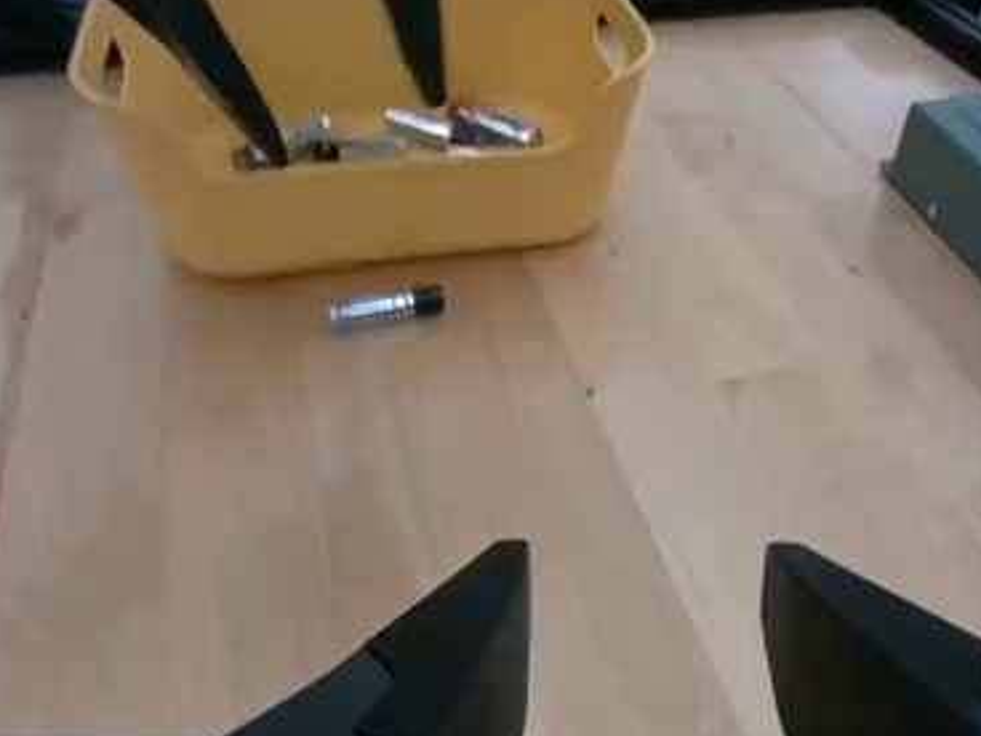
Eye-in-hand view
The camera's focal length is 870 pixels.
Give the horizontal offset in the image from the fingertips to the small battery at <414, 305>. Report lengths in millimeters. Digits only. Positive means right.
-69
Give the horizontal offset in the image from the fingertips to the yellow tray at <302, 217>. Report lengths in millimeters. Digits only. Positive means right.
-108
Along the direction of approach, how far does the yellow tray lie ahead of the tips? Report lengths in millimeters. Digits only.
220
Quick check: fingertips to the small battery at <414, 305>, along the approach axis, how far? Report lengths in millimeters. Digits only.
219
